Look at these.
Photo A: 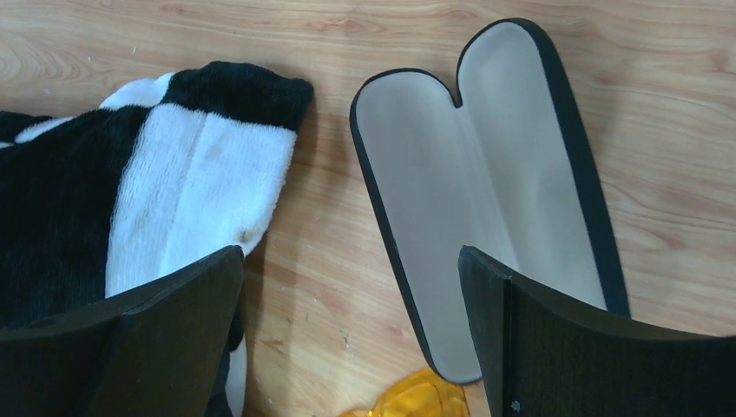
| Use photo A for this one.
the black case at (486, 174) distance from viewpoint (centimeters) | 20 |
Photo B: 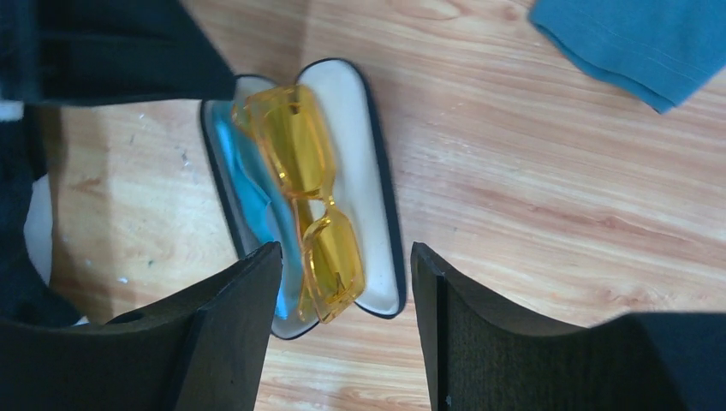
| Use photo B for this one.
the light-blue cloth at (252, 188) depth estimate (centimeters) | 20 |
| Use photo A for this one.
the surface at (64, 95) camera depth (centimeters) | 36 |
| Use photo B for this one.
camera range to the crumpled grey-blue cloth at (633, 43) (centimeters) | 22 |
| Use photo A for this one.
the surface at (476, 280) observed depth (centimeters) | 13 |
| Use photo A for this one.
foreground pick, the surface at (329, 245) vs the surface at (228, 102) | surface at (228, 102) |
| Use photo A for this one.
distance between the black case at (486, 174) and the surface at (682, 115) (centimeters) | 9 |
